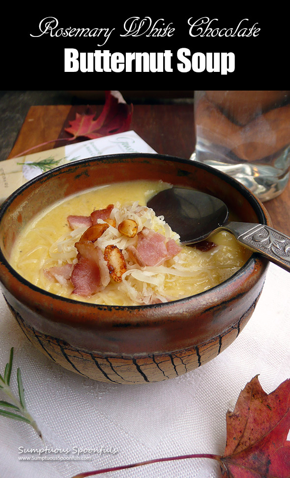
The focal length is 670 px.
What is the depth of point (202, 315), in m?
0.293
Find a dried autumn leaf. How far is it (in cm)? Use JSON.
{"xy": [99, 125], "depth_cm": 56.5}
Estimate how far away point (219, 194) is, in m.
0.375
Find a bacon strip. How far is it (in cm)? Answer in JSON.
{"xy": [89, 270], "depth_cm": 33.0}
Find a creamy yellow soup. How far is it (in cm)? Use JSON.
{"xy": [136, 277], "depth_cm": 32.6}
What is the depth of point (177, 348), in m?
0.299
